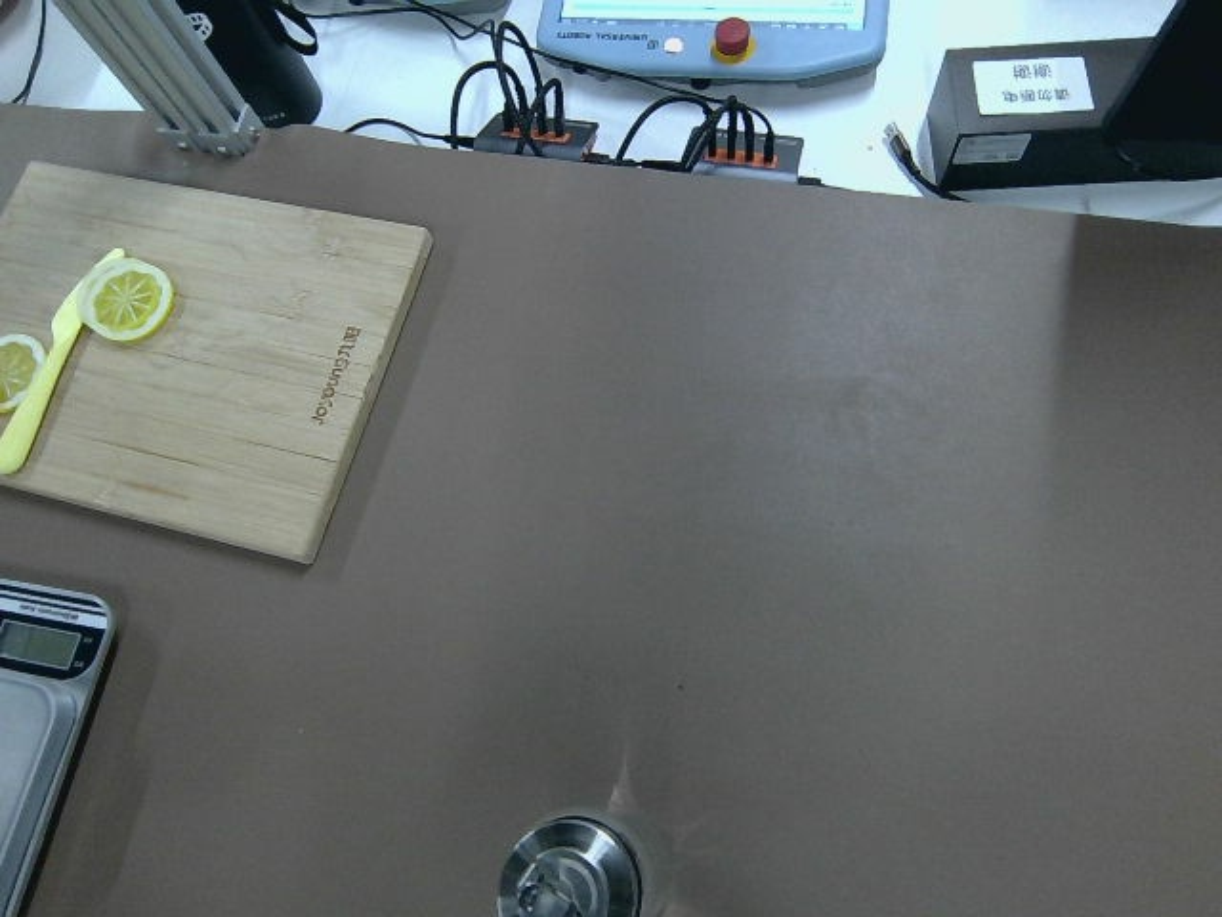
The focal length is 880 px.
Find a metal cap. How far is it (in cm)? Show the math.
Pixel: (569, 868)
Edge pixels: (505, 866), (636, 866)
Size in pixels = 636 - 505 = 131 px
Actual size ~ 4.8 cm
Distance from the camera = focal length * actual size / size in pixels = 880 * 4.8 / 131 = 32.2 cm
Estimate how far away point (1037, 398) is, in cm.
53.2
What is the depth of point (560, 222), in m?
0.613
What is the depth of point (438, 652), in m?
0.521
